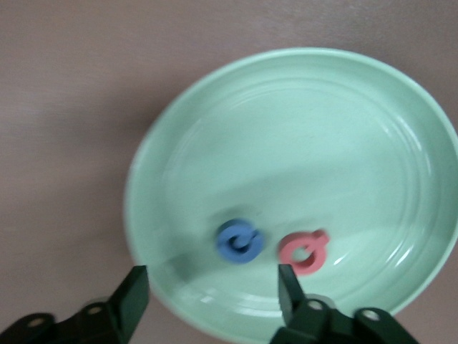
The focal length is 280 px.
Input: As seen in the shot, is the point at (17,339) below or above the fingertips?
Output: below
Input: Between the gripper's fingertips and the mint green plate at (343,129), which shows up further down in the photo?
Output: the gripper's fingertips
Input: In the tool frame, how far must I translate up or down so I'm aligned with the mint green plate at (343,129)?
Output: up 8.5 cm
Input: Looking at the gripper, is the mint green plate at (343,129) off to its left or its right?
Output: right
